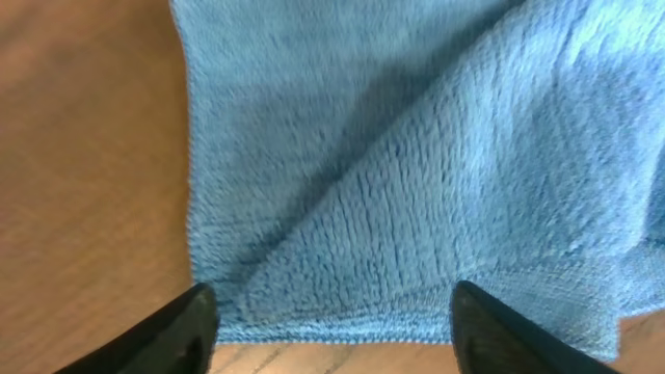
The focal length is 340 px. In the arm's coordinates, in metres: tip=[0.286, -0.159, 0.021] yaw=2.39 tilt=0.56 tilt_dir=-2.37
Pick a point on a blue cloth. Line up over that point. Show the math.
Blue cloth: at (428, 134)
Where the gripper would land: (327, 293)
Error right in the image ≈ 0.034 m
Error up in the image ≈ 0.055 m
Image right, in the arm's axes = (cos(yaw), sin(yaw)) = (cos(2.39), sin(2.39)) = (-0.731, 0.683)
Image up, in the arm's axes = (-sin(yaw), cos(yaw)) = (-0.683, -0.731)
Move = error right * image right + error up * image up = 0.034 * (-0.731, 0.683) + 0.055 * (-0.683, -0.731) = (-0.062, -0.017) m
Goal = tip + move = (0.286, -0.159) + (-0.062, -0.017) = (0.224, -0.176) m
Distance to move = sqrt((-0.062)^2 + (-0.017)^2) = 0.064 m
Lined up before the move (within 0.02 m)? 0.064 >= 0.02, so no
